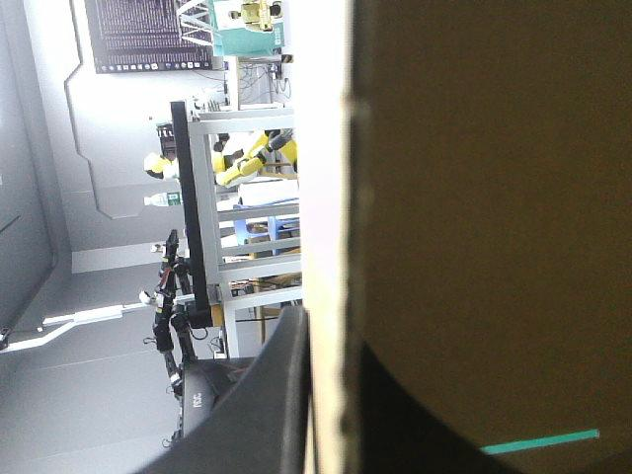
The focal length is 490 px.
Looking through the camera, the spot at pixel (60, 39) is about 4792 millimetres away.
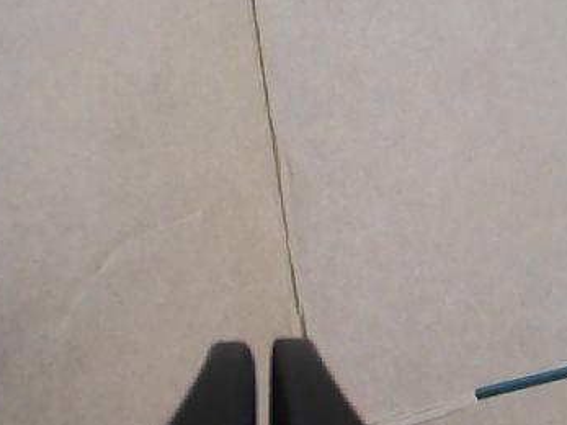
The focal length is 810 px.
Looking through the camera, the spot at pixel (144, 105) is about 245 millimetres away.
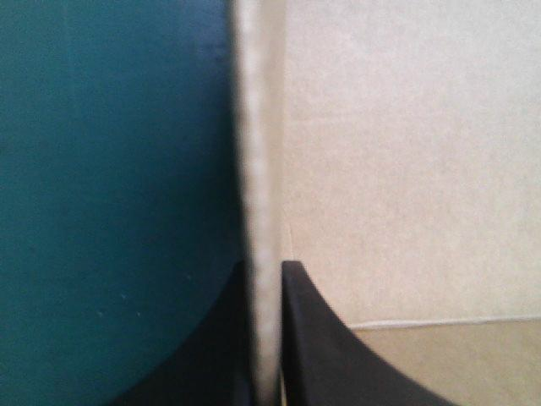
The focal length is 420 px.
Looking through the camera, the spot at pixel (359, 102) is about 158 millimetres away.
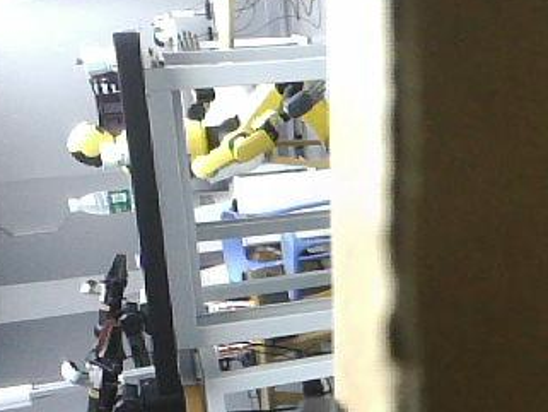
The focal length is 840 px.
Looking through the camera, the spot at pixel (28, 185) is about 5505 millimetres away.
